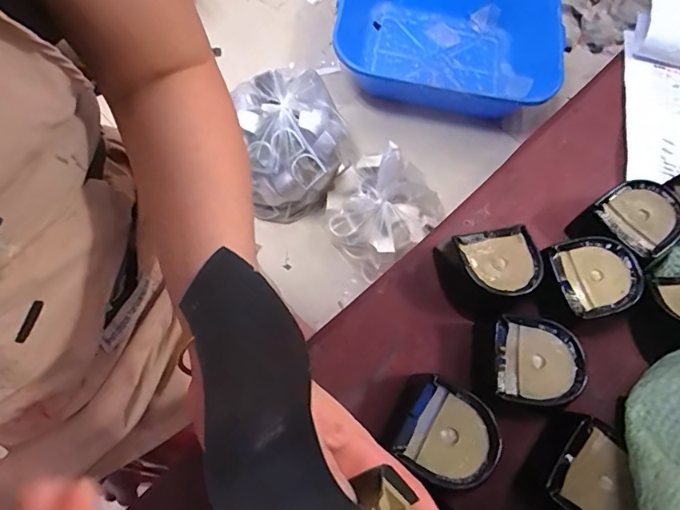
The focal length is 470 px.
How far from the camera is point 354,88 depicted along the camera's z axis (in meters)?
1.323

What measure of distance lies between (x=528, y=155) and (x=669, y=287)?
0.150 metres

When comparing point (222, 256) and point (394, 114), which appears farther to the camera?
point (394, 114)

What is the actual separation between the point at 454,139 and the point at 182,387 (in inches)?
41.90

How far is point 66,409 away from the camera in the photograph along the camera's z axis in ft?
1.236

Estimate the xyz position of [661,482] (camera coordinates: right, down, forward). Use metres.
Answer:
(0.148, 0.105, 0.216)

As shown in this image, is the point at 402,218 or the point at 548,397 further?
the point at 402,218

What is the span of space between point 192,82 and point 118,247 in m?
0.141

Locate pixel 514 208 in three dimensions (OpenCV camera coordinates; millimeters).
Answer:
(146, -39, 392)

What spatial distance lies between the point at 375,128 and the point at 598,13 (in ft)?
2.794

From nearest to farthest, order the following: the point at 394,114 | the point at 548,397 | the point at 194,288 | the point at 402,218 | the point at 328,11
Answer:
1. the point at 194,288
2. the point at 548,397
3. the point at 402,218
4. the point at 394,114
5. the point at 328,11

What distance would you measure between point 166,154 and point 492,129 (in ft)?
3.776

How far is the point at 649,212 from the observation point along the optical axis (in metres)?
0.345

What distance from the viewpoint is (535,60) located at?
1.267 meters

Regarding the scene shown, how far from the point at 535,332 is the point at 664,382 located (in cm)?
7.3

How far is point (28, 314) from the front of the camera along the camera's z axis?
304 mm

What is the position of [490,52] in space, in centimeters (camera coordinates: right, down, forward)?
(43.8, -58.9, 136.6)

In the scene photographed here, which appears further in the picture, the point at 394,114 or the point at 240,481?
the point at 394,114

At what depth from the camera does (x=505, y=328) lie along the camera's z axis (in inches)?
12.12

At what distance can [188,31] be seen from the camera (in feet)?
0.936

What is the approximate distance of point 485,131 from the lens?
127.0 centimetres

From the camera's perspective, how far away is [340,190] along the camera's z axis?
109.4 cm

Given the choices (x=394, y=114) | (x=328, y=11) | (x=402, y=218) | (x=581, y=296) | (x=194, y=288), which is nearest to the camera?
(x=194, y=288)
